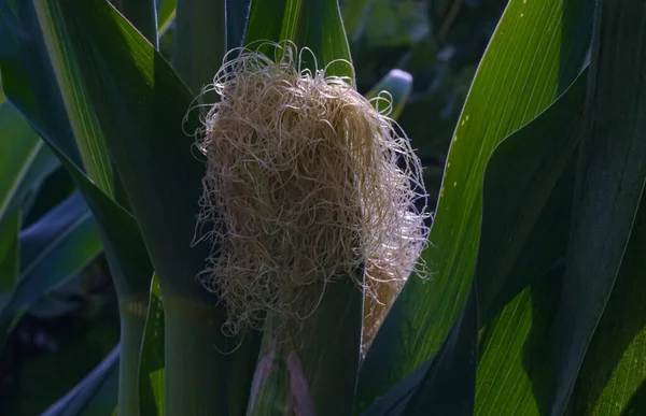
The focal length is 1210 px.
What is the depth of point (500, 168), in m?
0.470
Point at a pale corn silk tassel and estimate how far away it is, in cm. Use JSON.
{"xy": [304, 190], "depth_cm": 47.0}
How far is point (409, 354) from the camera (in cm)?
54.3
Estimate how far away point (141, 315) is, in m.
0.537
